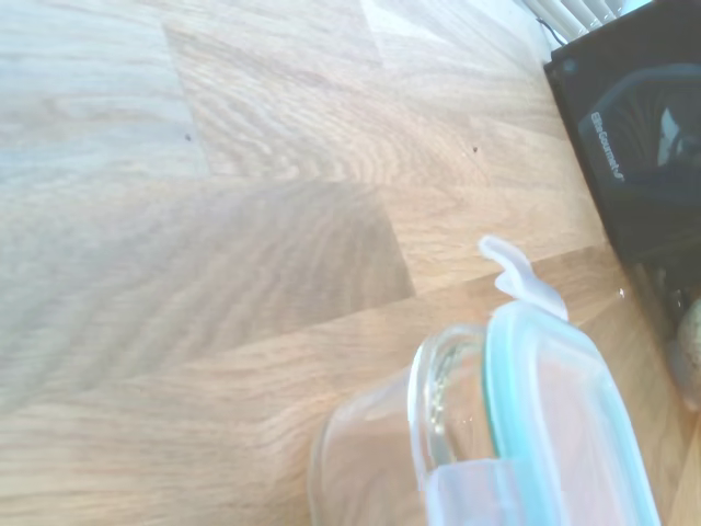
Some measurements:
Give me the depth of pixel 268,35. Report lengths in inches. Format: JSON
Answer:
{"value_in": 9.9}
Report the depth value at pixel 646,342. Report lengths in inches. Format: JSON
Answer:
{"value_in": 24.6}
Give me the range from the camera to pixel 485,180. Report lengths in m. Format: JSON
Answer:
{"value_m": 0.405}
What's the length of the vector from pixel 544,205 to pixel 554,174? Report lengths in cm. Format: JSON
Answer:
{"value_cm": 7.0}
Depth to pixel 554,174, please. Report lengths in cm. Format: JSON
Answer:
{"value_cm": 55.6}
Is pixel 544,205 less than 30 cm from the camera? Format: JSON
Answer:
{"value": false}
